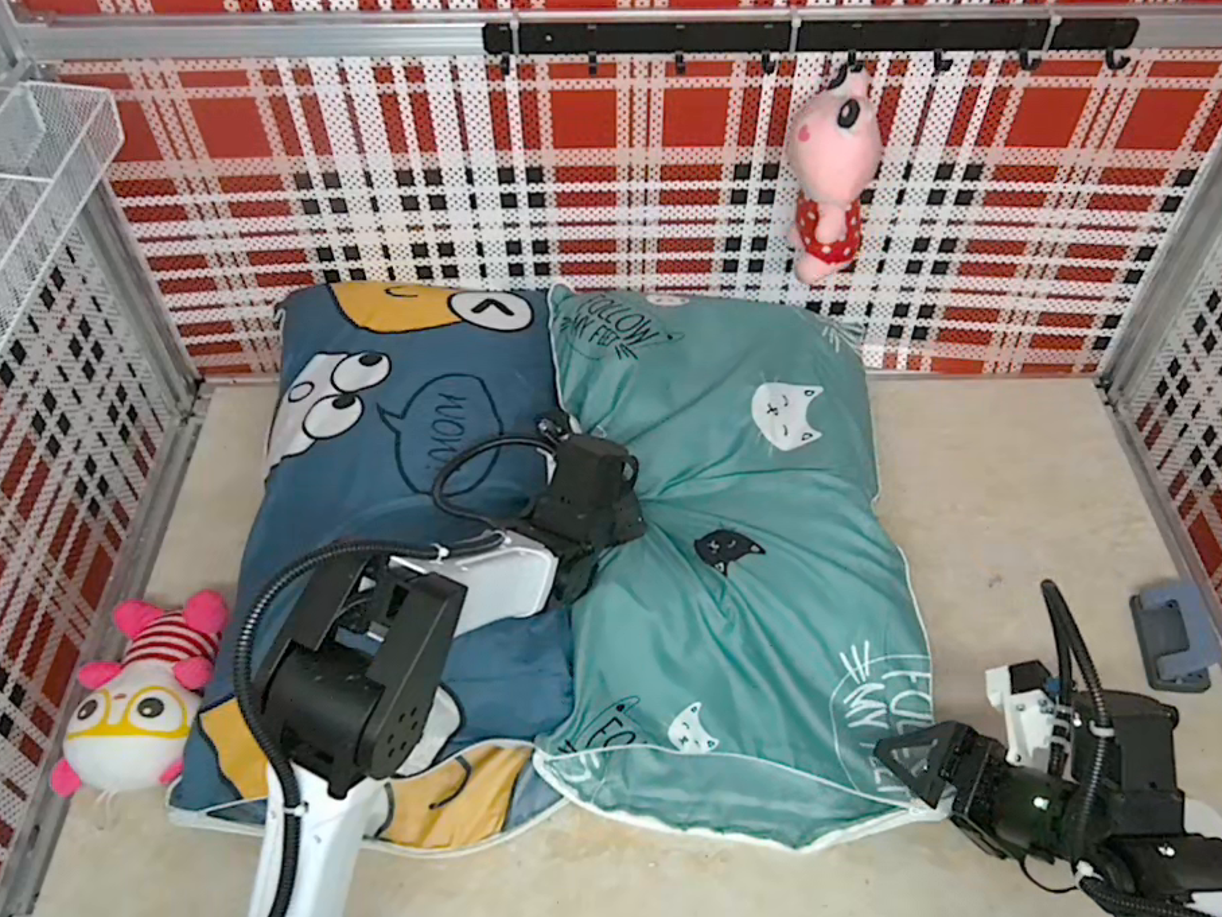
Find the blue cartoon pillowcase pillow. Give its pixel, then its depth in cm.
(400, 412), 99.7 cm
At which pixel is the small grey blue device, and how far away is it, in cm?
(1176, 641), 96.8 cm
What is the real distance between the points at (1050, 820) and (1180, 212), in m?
0.724
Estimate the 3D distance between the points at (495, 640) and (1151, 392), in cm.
87.6
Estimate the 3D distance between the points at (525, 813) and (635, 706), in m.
0.137
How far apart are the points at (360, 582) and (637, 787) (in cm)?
39.2
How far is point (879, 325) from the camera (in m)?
1.249
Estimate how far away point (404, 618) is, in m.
0.593
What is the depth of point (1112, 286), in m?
1.171
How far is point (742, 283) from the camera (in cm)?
120.5
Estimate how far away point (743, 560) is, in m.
0.953
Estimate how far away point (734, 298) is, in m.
1.212
